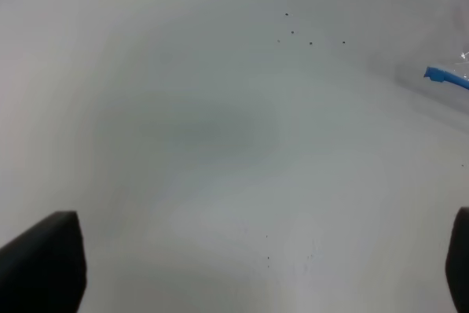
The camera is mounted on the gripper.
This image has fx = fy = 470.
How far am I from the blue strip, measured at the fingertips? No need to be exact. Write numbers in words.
three hundred eighty-six millimetres
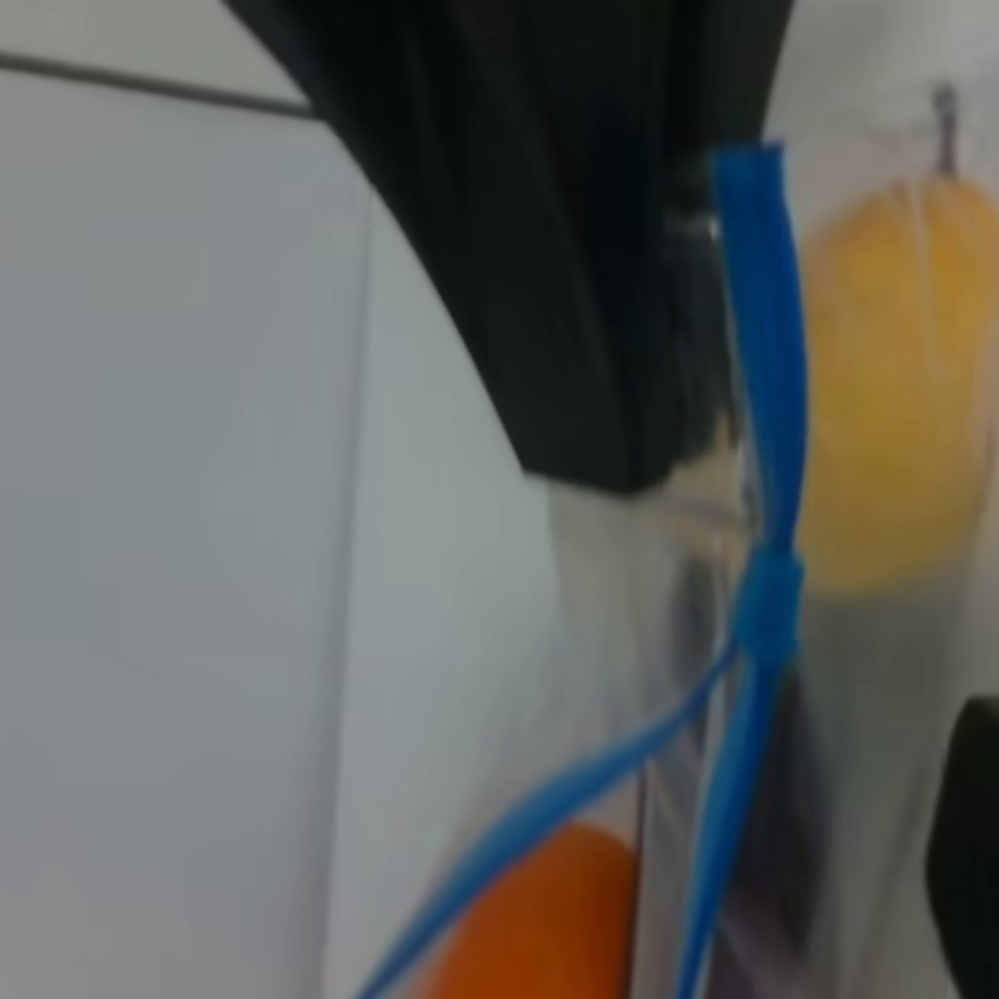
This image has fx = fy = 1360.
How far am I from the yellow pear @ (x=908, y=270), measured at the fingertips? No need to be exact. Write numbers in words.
one hundred ninety-three millimetres
